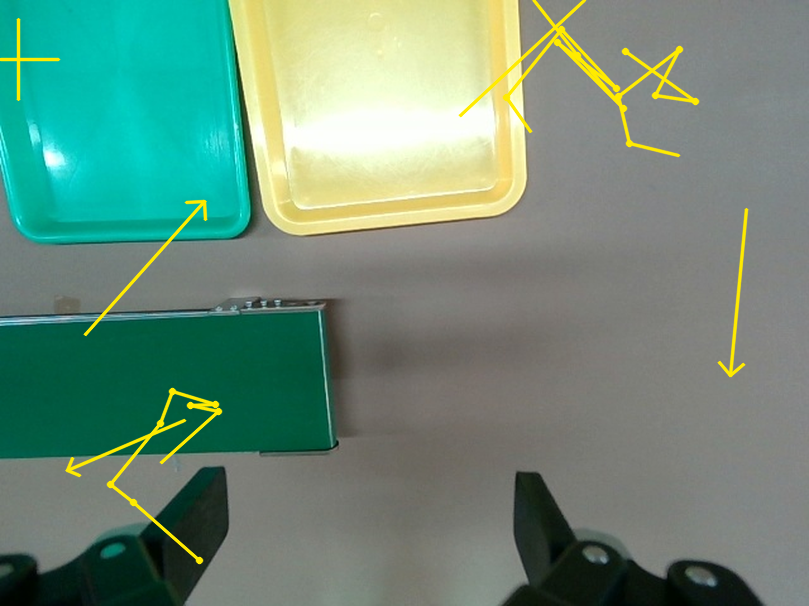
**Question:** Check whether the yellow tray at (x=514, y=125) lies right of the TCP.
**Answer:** yep

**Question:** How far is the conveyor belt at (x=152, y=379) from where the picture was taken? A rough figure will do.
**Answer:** 19in

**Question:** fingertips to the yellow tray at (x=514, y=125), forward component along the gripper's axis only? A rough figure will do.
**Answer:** 13in

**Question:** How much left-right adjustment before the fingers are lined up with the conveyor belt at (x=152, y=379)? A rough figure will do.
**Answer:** left 10in

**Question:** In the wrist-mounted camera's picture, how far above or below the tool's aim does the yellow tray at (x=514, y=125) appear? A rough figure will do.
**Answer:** up 8in

